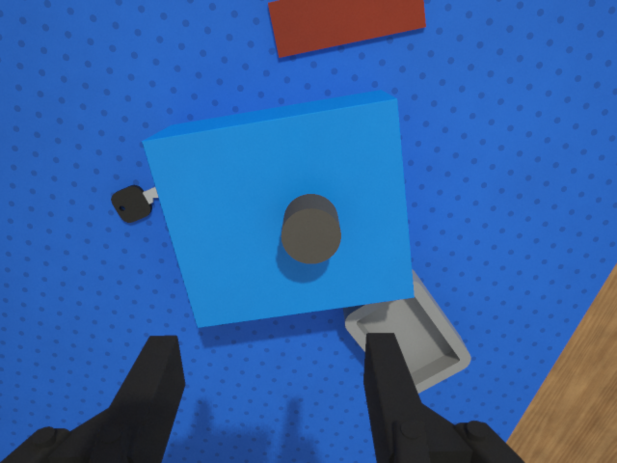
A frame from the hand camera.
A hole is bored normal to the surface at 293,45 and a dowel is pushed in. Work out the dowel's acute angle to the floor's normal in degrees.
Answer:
0
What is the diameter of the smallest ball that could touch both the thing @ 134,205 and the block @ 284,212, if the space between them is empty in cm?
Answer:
1.1
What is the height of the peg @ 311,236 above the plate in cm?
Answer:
2.5
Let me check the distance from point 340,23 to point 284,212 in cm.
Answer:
11.5
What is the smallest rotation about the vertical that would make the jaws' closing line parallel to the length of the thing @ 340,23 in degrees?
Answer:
11
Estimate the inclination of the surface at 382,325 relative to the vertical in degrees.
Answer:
90
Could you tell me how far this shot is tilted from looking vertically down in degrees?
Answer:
22
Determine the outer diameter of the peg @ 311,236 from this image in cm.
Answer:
3.0
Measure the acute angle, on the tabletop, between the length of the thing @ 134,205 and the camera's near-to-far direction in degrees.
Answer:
67
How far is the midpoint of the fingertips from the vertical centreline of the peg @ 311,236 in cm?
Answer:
1.3
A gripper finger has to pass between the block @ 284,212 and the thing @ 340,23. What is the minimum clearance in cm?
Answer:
2.8
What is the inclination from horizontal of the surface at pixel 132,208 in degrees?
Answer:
0
